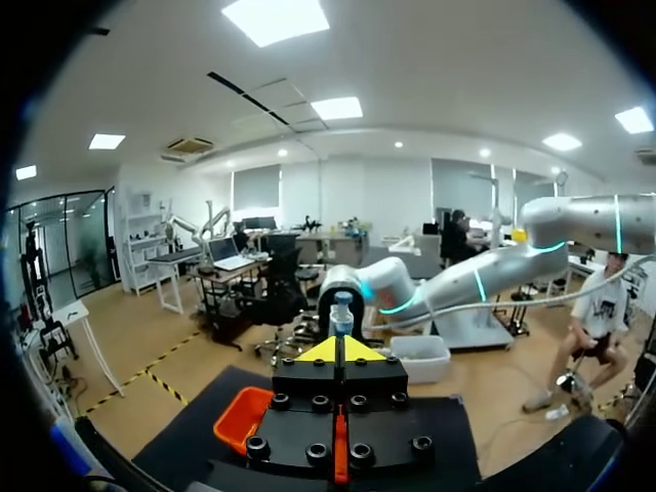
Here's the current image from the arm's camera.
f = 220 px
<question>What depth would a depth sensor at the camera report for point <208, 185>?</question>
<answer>16.0 feet</answer>
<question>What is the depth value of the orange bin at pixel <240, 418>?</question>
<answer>1.1 feet</answer>
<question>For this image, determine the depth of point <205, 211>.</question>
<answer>15.9 feet</answer>
